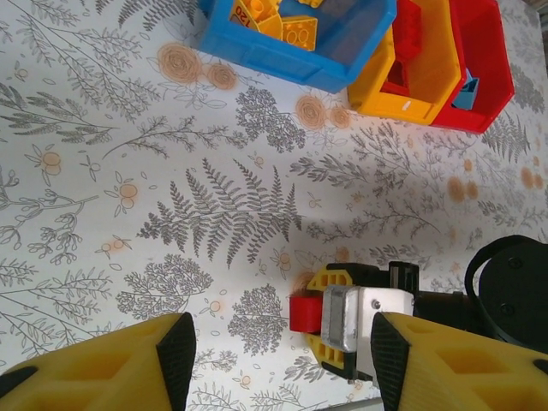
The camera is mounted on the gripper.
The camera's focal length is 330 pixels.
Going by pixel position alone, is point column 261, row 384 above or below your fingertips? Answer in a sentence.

Point column 261, row 384 appears below the fingertips in the camera image.

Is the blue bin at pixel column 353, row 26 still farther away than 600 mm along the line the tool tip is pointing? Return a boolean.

false

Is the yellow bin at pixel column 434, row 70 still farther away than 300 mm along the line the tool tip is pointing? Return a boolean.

true

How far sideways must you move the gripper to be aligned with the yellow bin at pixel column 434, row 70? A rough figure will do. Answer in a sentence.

Measured left/right from the fingertips, the yellow bin at pixel column 434, row 70 sits 19 cm to the right.

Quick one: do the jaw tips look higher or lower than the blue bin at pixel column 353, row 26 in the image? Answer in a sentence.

In the image, the jaw tips appear lower than the blue bin at pixel column 353, row 26.

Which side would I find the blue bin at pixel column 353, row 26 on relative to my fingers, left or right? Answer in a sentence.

To line up with the blue bin at pixel column 353, row 26, the gripper must shift right.

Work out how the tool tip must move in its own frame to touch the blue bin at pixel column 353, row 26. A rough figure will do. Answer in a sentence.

It's 7 cm to the right, 9 cm up and 31 cm forward.

